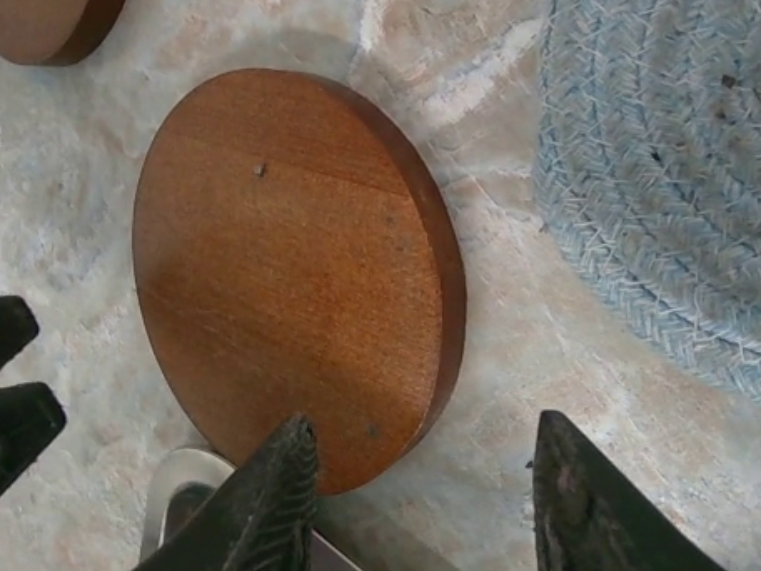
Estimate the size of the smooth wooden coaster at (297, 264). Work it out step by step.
Real size ≈ 10.4 cm
Opposite edges: (240, 71), (358, 484)
Size in the image = sqrt((358 - 240)^2 + (484 - 71)^2) = 430 px
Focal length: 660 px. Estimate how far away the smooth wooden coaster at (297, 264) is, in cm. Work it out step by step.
Depth = focal length * real size / size in the image = 660 * 10.4 / 430 = 16.0 cm
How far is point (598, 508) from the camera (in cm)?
6.5
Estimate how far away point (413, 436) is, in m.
0.144
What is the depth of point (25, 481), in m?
0.289
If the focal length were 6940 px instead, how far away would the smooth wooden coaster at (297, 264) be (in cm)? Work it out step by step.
Depth = focal length * real size / size in the image = 6940 * 10.4 / 430 = 167.9 cm
